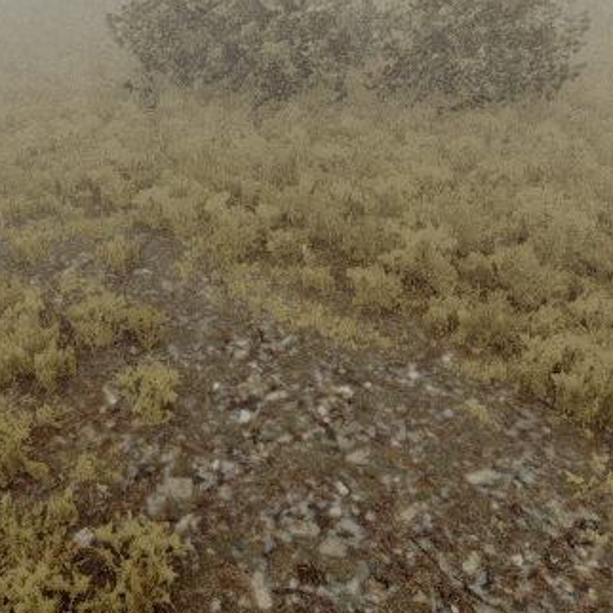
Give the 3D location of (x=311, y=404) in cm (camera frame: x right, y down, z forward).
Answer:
(0, 90, 630)

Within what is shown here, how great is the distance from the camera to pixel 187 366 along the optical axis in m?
6.66

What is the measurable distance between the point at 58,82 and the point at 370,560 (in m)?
15.5

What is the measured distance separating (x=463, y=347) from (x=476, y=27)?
846cm

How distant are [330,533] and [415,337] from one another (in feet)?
8.81

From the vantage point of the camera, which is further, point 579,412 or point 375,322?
point 375,322

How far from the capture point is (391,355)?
6.96 meters

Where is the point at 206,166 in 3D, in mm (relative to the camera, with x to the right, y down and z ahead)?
(-1715, -2407, 10056)

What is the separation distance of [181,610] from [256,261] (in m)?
4.67

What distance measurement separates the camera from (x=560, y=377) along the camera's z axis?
6.38m

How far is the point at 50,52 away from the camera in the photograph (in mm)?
19054

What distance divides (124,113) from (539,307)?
937 centimetres

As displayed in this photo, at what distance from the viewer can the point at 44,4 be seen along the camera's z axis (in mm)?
29919

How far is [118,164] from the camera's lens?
34.9ft

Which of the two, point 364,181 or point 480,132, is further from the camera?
point 480,132

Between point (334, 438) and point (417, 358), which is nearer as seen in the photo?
point (334, 438)

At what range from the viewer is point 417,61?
13553 millimetres

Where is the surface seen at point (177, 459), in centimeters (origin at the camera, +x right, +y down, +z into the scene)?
(-118, 132, 565)

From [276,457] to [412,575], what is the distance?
4.55 ft

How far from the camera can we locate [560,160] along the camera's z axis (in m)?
10.2

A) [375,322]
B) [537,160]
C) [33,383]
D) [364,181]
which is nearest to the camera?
[33,383]

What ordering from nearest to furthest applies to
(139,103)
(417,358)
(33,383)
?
(33,383), (417,358), (139,103)

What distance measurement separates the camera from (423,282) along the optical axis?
8160mm
